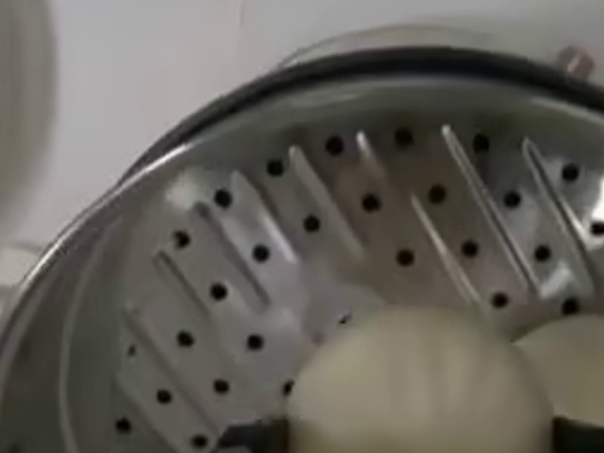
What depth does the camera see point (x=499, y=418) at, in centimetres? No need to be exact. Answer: 21 cm
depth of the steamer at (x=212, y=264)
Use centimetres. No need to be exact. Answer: 31 cm
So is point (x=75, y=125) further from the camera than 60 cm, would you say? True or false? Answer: false
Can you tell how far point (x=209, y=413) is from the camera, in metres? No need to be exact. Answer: 0.33 m
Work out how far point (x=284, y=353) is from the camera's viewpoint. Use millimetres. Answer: 315 mm
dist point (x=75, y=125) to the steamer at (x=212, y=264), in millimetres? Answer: 177 mm
